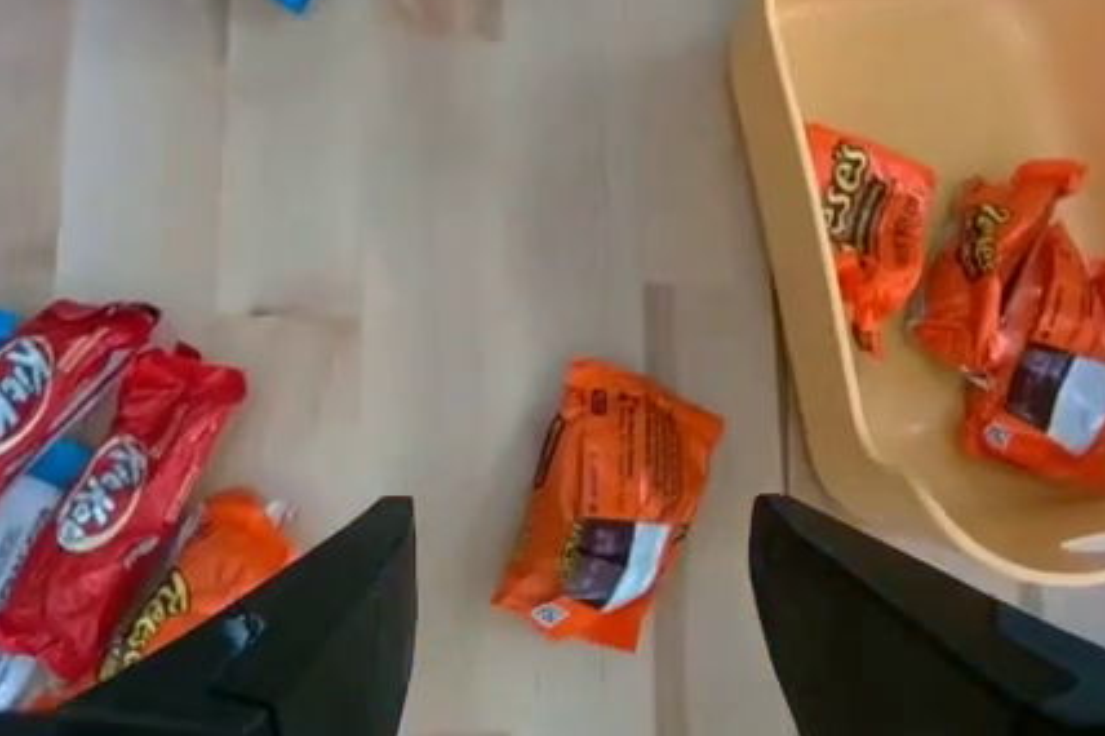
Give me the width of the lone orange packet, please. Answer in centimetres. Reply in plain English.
4.7 centimeters
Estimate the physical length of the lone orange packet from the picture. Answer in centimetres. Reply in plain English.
Around 8.0 centimeters, longest side.
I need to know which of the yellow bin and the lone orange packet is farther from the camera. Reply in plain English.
The more distant is the yellow bin.
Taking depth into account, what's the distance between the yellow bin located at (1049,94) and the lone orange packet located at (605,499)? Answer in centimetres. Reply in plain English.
I get 21.7 centimeters.
